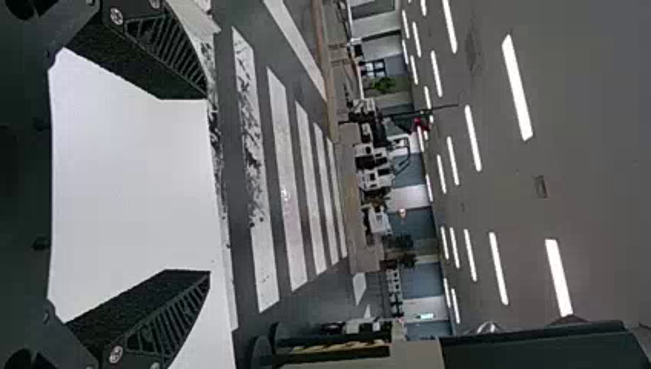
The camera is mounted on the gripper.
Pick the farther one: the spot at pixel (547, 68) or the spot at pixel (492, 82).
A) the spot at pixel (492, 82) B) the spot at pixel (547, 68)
A)
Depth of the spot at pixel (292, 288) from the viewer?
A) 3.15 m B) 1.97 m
A)
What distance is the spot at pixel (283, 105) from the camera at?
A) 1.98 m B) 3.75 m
B)
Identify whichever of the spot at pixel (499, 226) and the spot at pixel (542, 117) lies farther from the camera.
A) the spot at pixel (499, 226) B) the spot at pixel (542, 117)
A)
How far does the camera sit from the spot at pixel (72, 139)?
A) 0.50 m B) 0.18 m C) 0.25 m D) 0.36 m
D)
